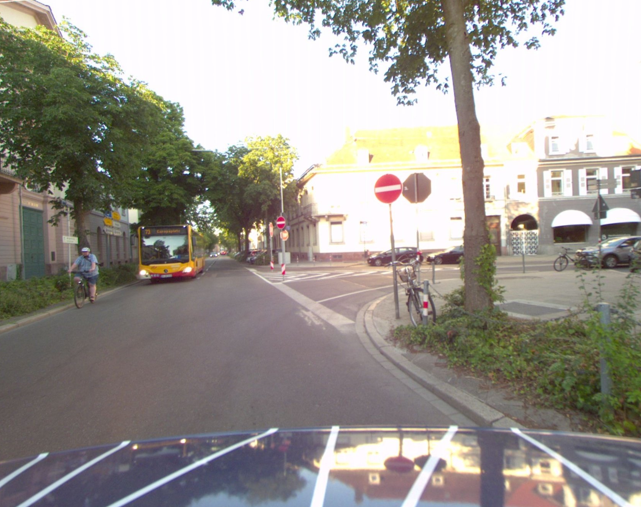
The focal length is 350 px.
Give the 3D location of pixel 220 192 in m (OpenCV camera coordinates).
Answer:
(-8.99, -5.55, 32.28)

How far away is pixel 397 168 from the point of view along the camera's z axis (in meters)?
30.7

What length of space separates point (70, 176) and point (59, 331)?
869 cm

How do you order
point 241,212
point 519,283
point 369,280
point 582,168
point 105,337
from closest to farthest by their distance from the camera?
point 105,337
point 519,283
point 369,280
point 582,168
point 241,212

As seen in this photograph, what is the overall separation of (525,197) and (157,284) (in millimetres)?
29813

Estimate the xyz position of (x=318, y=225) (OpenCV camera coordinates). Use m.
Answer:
(-0.02, -2.59, 32.60)

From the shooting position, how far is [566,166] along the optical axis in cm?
2955

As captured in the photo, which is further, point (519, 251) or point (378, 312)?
point (519, 251)

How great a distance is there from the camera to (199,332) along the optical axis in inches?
284

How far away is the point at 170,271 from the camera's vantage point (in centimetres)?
1772

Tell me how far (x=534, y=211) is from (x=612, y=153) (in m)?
8.07

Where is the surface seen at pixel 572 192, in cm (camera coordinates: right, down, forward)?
(2211, -535, 2944)

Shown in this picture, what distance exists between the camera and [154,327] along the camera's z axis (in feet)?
26.4

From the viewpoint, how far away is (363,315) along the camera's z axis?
827 cm

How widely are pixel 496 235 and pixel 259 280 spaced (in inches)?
906

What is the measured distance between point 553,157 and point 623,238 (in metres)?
9.33

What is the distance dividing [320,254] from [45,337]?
25649 millimetres

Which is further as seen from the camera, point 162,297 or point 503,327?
point 162,297

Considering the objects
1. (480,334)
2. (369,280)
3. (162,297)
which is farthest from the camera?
(369,280)

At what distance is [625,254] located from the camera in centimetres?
1692

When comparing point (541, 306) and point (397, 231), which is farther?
point (397, 231)

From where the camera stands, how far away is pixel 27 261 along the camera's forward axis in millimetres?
22683

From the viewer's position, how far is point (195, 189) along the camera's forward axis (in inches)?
1274
